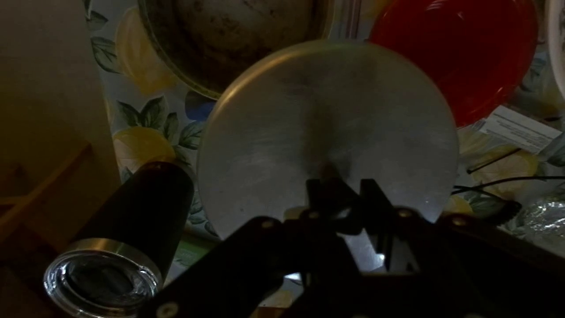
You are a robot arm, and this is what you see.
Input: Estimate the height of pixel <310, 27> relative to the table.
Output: 0.000 m.
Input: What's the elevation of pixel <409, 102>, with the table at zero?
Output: 0.189 m.
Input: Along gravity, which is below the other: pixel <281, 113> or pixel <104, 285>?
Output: Pixel <104, 285>.
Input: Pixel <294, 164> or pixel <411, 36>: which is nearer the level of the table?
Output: Pixel <411, 36>.
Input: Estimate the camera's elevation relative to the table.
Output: 0.347 m.
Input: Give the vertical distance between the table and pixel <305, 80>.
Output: 0.193 m.
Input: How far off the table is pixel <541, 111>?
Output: 0.000 m.
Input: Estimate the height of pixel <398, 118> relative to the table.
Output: 0.190 m.
